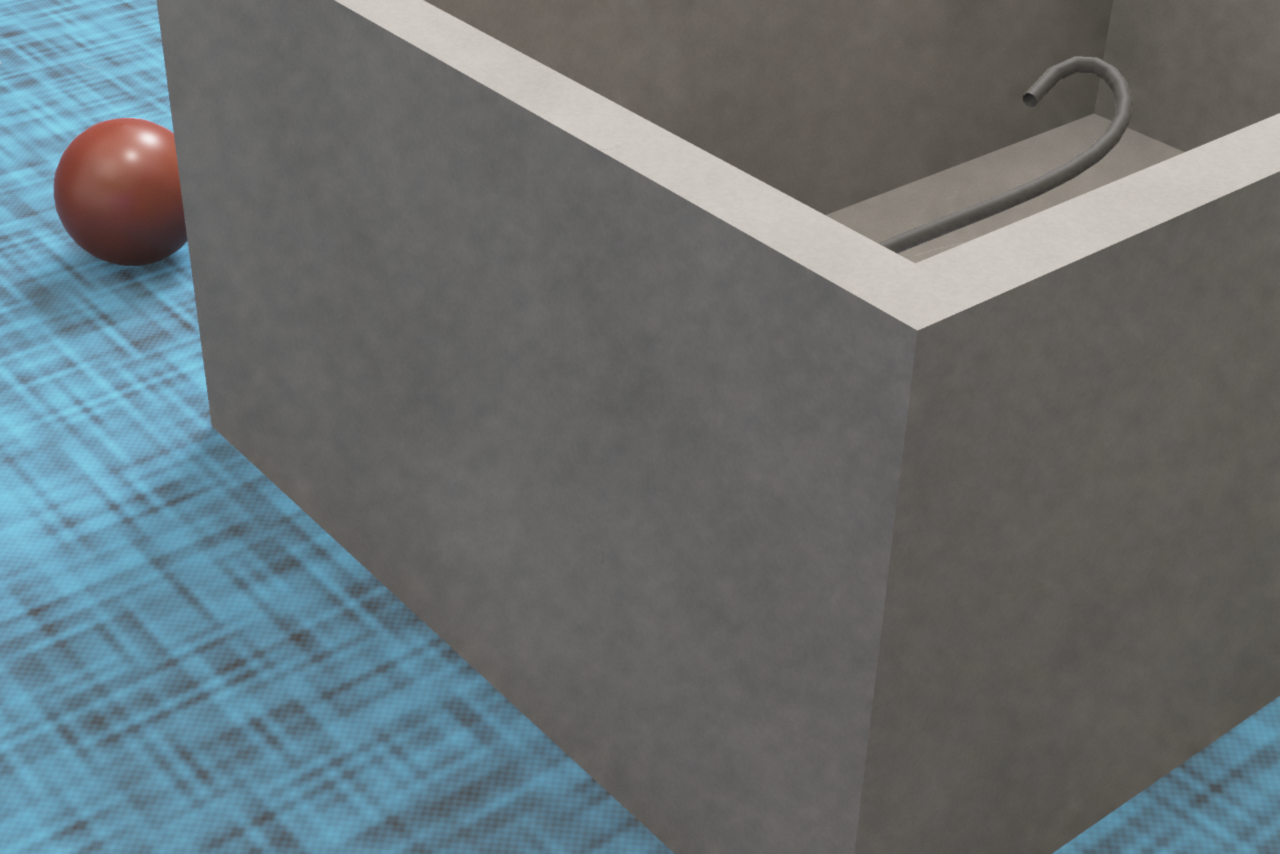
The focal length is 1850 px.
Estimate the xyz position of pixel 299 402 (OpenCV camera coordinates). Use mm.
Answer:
(-68, -5, 369)

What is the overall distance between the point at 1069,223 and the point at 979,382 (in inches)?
1.06

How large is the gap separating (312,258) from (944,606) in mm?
147

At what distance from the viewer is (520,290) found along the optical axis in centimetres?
28.6

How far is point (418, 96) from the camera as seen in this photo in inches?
11.44

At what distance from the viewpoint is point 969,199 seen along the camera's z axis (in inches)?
19.94

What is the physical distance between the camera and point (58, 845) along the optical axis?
308 mm

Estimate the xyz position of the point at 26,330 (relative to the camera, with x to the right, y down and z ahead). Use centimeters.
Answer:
(-14.7, -2.3, 44.5)

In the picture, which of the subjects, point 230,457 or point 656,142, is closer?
point 656,142

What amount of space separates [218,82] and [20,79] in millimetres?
250

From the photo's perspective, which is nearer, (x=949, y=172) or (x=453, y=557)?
(x=453, y=557)

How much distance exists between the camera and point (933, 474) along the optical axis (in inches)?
9.21

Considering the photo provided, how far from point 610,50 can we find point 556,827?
0.617 ft

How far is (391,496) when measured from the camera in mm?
349

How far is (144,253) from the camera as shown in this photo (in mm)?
458

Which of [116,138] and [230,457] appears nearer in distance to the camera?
[230,457]

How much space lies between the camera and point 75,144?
0.45 metres
